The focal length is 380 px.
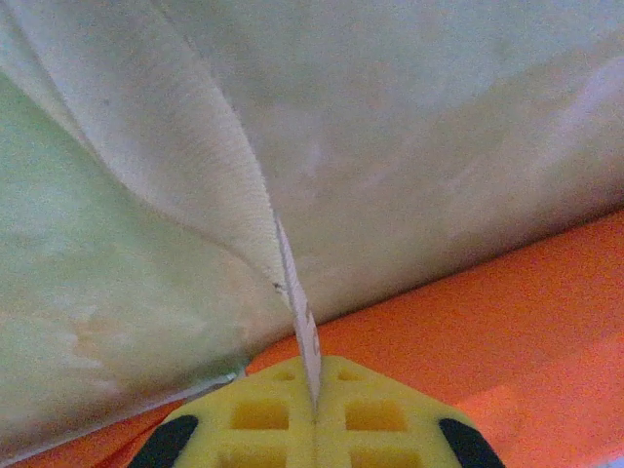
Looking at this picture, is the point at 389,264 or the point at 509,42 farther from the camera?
the point at 389,264

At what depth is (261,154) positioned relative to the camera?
0.064 m

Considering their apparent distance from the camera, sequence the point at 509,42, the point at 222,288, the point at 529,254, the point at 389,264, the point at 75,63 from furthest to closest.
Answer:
1. the point at 529,254
2. the point at 389,264
3. the point at 222,288
4. the point at 509,42
5. the point at 75,63

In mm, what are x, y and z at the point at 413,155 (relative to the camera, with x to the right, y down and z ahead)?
(21, -16, 80)

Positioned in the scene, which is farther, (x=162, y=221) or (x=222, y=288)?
(x=222, y=288)

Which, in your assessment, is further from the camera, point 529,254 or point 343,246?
point 529,254

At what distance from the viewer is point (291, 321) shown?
0.122m

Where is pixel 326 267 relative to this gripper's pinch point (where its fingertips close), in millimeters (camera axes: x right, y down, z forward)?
(3, -21, 8)

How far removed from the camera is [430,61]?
6.2 centimetres

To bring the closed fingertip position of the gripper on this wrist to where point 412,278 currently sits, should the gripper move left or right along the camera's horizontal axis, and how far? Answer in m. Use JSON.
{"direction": "right", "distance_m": 0.034}

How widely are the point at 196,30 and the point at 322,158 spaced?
0.031m

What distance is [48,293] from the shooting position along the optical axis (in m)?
0.070

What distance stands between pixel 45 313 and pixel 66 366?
0.083 feet

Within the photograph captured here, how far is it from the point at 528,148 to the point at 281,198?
6.5 centimetres

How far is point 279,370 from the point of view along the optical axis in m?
0.082

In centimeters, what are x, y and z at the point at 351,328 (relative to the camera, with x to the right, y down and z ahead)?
(1.3, 3.1, 12.8)

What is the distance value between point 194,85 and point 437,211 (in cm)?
7.2

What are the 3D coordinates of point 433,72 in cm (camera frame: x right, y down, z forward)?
(2.0, -2.7, 6.4)

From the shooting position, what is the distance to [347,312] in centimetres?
13.5

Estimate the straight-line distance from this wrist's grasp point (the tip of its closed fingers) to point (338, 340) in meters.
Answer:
0.031

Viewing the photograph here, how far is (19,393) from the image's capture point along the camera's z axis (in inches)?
3.69

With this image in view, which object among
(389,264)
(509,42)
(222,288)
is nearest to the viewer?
(509,42)

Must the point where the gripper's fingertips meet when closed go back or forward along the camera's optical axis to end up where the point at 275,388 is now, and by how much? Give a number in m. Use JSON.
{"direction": "back", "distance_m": 0.022}

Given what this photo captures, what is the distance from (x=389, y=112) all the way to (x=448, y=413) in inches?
2.10

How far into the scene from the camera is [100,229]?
6.3 cm

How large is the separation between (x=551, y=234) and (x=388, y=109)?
0.123 metres

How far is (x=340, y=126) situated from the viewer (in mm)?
66
